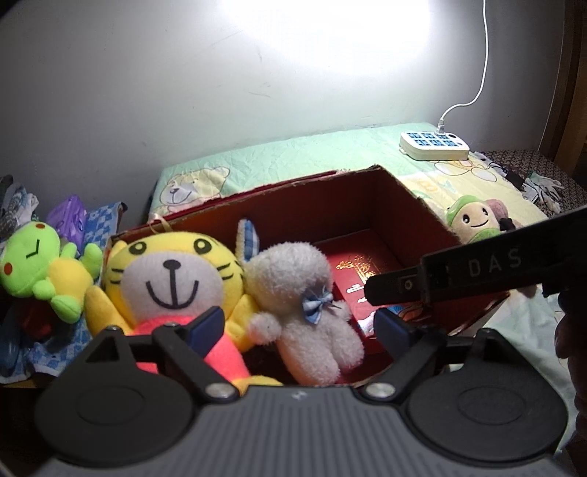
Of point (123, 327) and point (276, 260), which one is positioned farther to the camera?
point (276, 260)

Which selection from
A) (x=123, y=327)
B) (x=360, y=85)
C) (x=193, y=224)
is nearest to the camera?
(x=123, y=327)

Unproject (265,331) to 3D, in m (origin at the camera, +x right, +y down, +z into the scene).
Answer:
(-0.026, 0.061, 0.184)

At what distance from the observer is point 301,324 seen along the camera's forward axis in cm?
19.6

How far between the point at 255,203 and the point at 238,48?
436 millimetres

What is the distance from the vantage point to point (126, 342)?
7.7cm

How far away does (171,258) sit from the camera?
0.593 ft

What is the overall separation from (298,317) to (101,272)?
0.538 feet

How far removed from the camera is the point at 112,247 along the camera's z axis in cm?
20.6

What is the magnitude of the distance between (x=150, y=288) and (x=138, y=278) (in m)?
0.01

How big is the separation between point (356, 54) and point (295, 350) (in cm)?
65.2

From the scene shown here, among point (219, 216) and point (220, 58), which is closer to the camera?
point (219, 216)

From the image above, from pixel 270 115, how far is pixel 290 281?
1.693 feet

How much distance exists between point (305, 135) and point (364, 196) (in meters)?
0.42

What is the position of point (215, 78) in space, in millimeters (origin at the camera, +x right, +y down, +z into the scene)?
(-186, -356, 487)

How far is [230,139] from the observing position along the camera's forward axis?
598mm

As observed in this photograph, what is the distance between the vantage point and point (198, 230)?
24.2 cm

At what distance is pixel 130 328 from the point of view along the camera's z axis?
0.15 m

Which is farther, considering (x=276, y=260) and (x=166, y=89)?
(x=166, y=89)

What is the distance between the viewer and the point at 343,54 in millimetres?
527

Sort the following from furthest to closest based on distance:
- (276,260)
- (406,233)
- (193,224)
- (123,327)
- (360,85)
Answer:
(360,85), (406,233), (193,224), (276,260), (123,327)

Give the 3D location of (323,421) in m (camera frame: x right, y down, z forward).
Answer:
(0.005, 0.038, 0.050)

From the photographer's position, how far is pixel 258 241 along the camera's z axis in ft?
0.85
